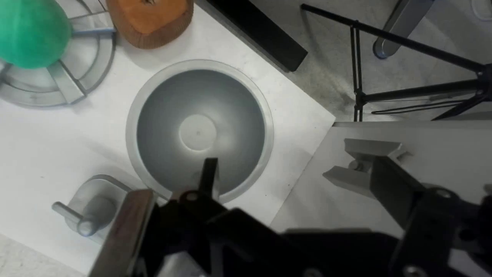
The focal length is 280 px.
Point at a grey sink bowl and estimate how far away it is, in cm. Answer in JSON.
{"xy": [200, 115], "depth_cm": 35.2}
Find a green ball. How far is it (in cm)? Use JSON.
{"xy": [35, 23], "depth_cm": 22.0}
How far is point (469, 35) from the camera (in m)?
0.979
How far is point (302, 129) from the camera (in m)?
0.354
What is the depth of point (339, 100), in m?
0.870
